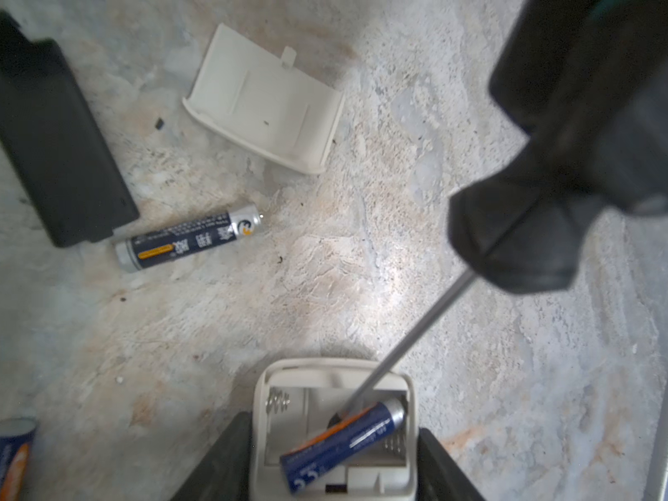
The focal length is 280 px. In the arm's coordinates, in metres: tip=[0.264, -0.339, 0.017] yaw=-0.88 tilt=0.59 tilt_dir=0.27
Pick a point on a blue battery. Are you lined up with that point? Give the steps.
Blue battery: at (3, 454)
Going straight down, the gripper lands at: (322, 428)
Gap right in the picture ≈ -0.086 m
Gap up in the picture ≈ 0.004 m
Picture right, in the arm's axes = (cos(yaw), sin(yaw)) = (cos(-0.88), sin(-0.88)) = (0.637, -0.771)
Picture up, in the arm's axes = (-sin(yaw), cos(yaw)) = (0.771, 0.637)
Move = gap right × picture right + gap up × picture up = -0.086 × (0.637, -0.771) + 0.004 × (0.771, 0.637) = (-0.052, 0.069) m
New position = tip + move = (0.264, -0.339) + (-0.052, 0.069) = (0.212, -0.270) m
Length of the move = √((-0.052)² + 0.069²) = 0.086 m
Lined up (within 0.02 m)? 0.086 ≥ 0.02, so no
